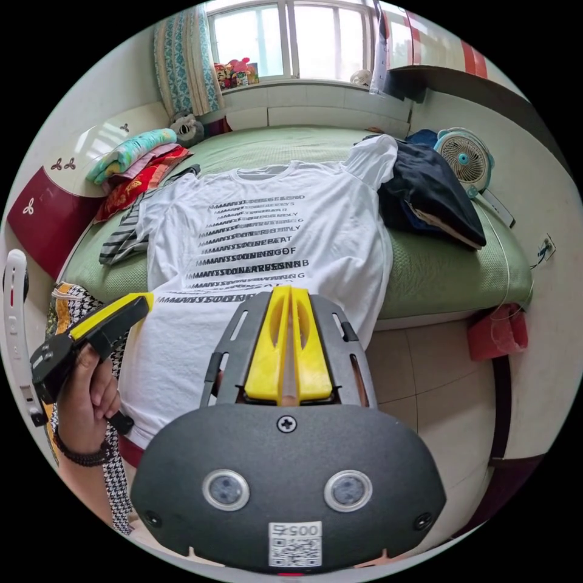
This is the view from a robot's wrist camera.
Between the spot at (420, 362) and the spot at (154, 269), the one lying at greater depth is the spot at (420, 362).
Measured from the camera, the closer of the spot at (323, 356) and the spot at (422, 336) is the spot at (323, 356).
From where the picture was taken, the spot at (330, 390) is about 0.06 metres away.
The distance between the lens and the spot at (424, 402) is 0.54 metres.
